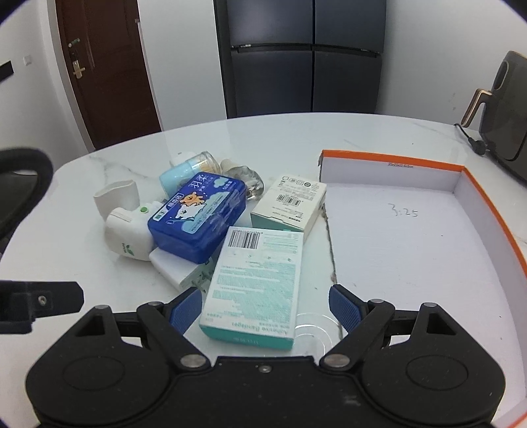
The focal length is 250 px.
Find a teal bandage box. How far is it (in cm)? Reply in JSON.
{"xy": [254, 283], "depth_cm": 18.5}
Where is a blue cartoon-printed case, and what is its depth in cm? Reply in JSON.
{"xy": [198, 217], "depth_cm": 19.9}
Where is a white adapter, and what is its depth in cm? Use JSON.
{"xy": [178, 267], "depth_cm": 20.2}
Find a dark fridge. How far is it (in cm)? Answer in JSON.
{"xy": [296, 56], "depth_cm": 95.9}
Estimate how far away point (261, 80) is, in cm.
103.8
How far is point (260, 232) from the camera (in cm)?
21.8
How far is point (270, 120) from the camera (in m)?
0.456
